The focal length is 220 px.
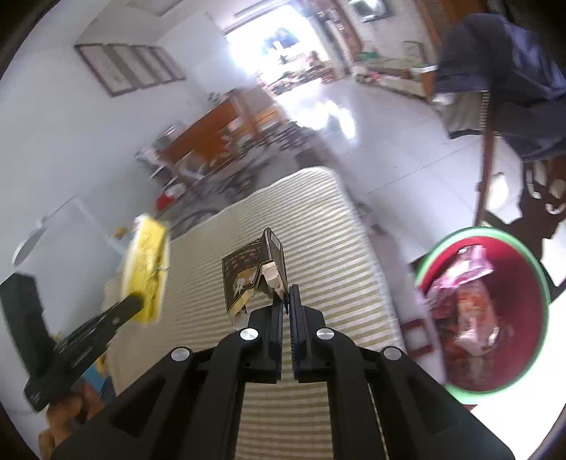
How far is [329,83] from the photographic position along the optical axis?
12.021ft

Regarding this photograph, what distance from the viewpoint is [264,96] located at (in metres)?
2.91

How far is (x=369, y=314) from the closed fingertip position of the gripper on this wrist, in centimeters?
11.4

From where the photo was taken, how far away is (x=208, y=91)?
9.243ft

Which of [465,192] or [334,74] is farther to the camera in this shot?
[334,74]

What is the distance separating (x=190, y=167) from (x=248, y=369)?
90.6cm

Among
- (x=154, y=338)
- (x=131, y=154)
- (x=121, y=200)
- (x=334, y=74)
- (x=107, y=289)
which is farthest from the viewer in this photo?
(x=334, y=74)

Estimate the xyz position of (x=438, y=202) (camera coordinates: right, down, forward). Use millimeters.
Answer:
(906, -215, 1018)

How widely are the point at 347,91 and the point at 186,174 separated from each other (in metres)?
3.30

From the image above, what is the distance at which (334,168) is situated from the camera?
0.38 metres

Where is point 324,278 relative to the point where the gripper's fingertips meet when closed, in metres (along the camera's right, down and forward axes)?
(0.048, 0.010, 0.121)

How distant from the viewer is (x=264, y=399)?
0.19m

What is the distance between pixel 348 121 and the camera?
2133 millimetres

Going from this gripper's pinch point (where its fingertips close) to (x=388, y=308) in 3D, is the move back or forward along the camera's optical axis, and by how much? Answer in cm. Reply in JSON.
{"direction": "forward", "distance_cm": 5.8}

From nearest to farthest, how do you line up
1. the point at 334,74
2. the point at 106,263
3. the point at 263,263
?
the point at 263,263 → the point at 106,263 → the point at 334,74

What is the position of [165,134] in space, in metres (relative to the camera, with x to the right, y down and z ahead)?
(-0.882, -0.786, 1.330)

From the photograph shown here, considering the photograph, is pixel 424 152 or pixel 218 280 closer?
pixel 218 280

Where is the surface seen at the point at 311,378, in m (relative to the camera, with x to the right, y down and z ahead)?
(0.010, 0.049, 0.066)

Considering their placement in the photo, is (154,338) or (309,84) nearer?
(154,338)

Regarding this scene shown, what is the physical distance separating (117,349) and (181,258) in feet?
1.07

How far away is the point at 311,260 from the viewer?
10.90 inches

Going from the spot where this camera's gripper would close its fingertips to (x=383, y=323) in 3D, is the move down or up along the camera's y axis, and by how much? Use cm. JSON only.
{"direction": "down", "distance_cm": 4.4}

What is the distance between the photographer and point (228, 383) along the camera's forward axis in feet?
0.17

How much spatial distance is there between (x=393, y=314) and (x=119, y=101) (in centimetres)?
187.4

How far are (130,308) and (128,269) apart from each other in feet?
0.13

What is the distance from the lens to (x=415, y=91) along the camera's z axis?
65.15 inches

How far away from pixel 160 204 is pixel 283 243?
3.595 feet
